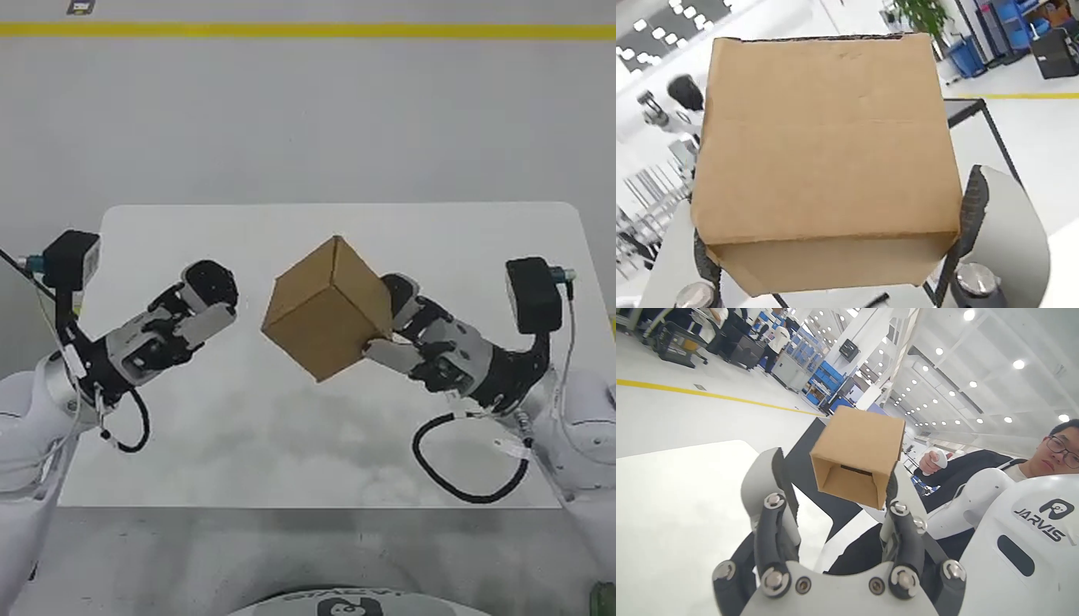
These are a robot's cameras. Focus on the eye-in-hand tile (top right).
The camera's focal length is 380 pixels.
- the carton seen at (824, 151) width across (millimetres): 79
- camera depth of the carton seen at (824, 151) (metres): 0.119
